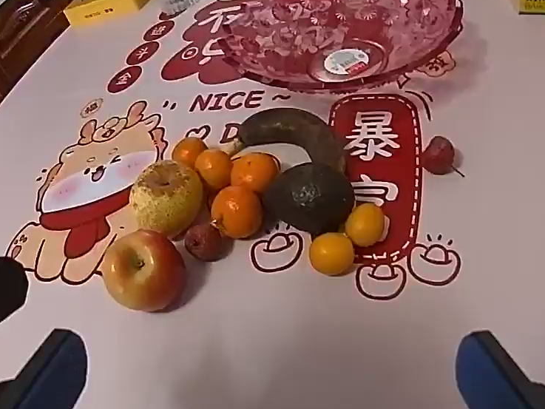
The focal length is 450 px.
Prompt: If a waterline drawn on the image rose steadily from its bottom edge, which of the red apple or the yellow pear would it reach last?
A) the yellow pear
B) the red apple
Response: A

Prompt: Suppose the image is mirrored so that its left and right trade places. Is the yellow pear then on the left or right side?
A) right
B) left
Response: A

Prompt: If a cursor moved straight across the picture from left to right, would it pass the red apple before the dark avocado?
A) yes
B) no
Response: A

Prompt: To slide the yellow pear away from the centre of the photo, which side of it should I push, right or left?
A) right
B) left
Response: A

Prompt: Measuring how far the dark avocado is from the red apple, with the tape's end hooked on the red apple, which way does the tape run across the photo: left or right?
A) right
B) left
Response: A

